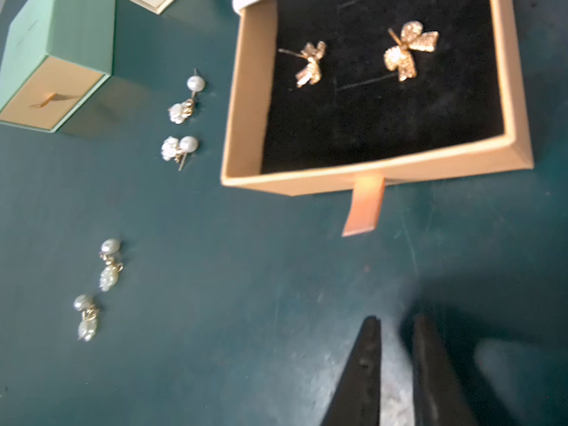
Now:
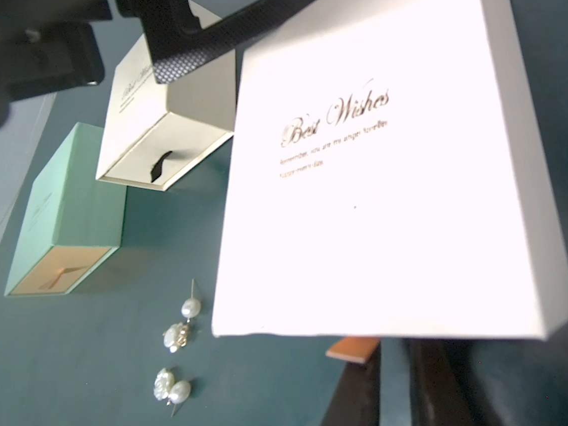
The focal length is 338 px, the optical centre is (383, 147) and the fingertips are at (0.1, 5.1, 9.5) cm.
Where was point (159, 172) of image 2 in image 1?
out of view
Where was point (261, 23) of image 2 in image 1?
out of view
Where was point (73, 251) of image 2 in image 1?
[65, 69]
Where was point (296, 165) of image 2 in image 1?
out of view
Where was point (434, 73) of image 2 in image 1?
out of view
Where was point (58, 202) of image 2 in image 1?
[48, 20]
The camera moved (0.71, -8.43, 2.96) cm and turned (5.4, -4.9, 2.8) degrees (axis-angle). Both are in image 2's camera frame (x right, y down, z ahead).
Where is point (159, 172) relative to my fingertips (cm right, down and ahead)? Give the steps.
Match in image 1: out of view, so can't triangulate
Estimated depth ≈ 19.4 cm
Right of the camera = (x - centre x) * depth / focal length = (159 - 383) * 19.4 / 338 = -12.9 cm
Down from the camera = (y - centre y) * depth / focal length = (172 - 147) * 19.4 / 338 = 1.4 cm
From the fingertips = (right, down, depth) - fingertips = (-12.9, 1.4, 19.4) - (0.1, 5.1, 9.5) = (-13.0, -3.7, 9.9) cm
Between the fingers? no
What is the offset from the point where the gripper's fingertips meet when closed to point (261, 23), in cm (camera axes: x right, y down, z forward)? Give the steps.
Match in image 1: out of view, so can't triangulate
Estimated depth ≈ 12.7 cm
Right of the camera ≈ -4.6 cm
Down from the camera ≈ -4.4 cm
From the fingertips = (right, down, depth) - fingertips = (-4.6, -4.4, 12.7) - (0.1, 5.1, 9.5) = (-4.7, -9.5, 3.2) cm
Between the fingers? no
